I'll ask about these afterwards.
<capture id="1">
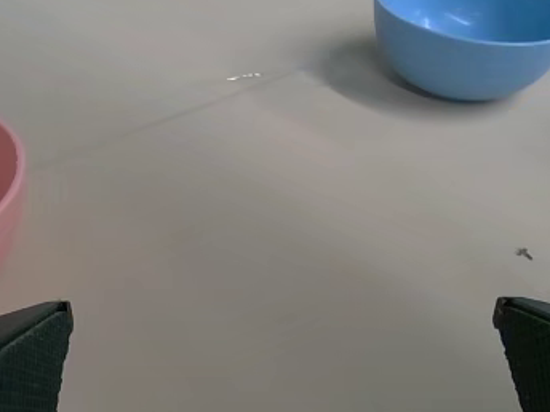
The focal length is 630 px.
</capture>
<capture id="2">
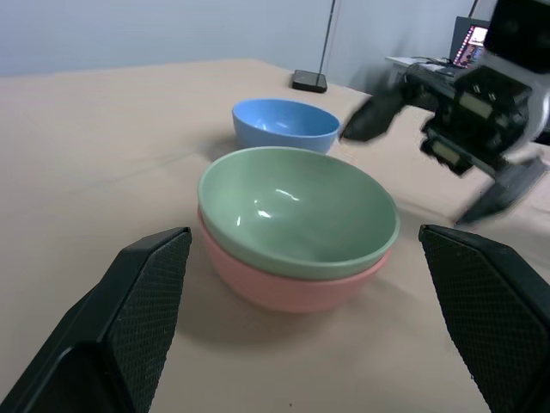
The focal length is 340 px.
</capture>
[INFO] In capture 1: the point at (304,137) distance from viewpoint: 38.7 centimetres.
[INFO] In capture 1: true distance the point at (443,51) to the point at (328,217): 13.3 centimetres.
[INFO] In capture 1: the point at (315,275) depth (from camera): 28.9 centimetres.
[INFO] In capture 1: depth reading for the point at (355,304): 27.6 centimetres.
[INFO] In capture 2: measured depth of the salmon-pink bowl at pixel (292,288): 18.1 centimetres.
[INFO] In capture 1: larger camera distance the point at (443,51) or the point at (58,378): The point at (443,51).
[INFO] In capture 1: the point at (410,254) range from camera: 30.7 centimetres.
